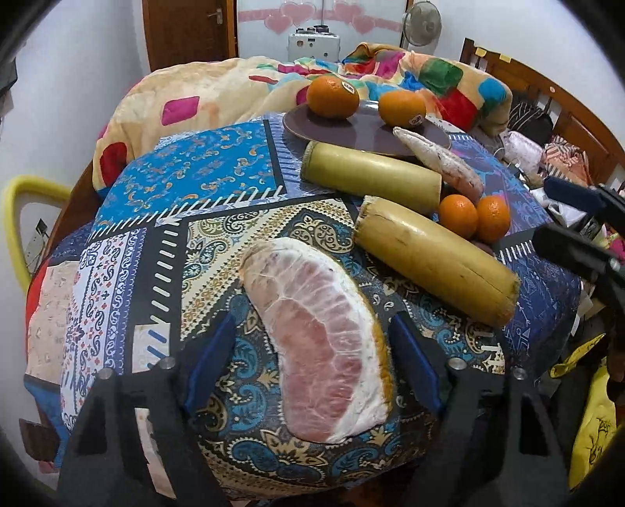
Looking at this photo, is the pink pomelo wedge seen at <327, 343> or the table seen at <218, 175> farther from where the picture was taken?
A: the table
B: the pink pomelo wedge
A
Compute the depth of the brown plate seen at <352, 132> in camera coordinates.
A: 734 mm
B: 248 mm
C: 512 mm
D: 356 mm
B
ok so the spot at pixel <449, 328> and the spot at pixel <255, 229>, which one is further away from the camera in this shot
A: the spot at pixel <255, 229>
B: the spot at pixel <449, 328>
A
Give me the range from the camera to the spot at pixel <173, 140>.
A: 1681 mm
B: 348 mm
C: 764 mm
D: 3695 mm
B
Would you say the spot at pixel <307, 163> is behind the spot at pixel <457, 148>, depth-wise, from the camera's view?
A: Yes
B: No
B
